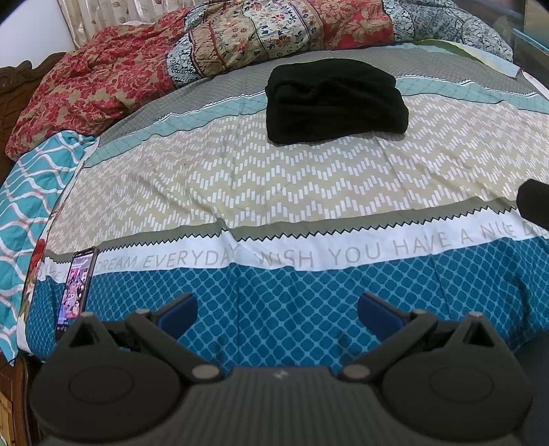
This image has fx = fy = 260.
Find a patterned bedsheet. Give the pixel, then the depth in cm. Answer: (240, 185), 34 centimetres
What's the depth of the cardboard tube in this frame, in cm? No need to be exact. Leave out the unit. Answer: not visible
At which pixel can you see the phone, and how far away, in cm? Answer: (77, 292), 29 centimetres
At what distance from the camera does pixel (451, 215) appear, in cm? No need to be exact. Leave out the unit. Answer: 25
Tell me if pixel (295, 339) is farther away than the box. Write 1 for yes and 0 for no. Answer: not in view
